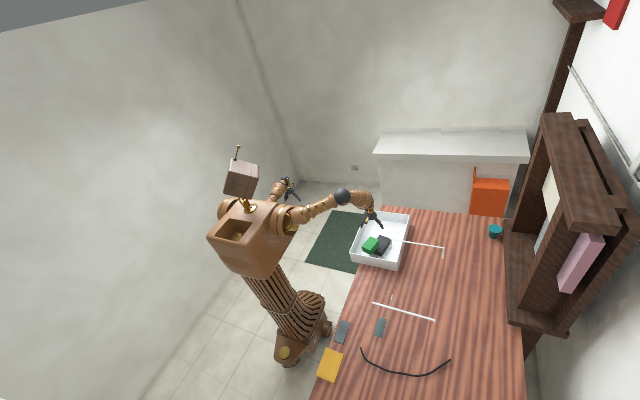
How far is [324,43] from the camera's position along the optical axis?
282.4cm

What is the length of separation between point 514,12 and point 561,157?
1.684 metres

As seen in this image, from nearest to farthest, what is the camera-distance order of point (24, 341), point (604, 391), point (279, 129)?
point (604, 391) < point (24, 341) < point (279, 129)

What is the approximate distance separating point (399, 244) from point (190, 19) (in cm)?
276.6

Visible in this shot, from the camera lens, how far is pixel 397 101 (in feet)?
9.584

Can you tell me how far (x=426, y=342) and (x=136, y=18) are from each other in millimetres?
3093

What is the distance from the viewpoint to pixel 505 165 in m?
2.512

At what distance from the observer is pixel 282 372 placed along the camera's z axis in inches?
89.55

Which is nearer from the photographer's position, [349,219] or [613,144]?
[613,144]

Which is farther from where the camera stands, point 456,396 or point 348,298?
point 348,298

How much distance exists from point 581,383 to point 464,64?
2.446 meters

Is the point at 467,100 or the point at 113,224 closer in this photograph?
the point at 113,224

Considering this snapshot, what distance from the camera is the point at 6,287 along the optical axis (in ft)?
5.251

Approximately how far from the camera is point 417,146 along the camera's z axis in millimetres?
2835

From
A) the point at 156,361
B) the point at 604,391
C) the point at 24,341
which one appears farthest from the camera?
the point at 156,361

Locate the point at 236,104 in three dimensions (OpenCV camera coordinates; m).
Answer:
(-0.968, -1.107, 3.059)

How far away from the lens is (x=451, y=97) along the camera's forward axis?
2675 millimetres

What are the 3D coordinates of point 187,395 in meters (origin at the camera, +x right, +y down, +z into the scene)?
(-1.164, 1.717, 2.319)

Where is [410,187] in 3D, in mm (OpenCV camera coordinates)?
(1074, -148, 3134)

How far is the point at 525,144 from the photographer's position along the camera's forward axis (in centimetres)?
243.8

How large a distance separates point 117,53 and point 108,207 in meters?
1.164

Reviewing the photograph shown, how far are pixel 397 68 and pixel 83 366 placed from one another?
3727mm

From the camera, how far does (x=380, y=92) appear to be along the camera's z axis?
2.931 metres
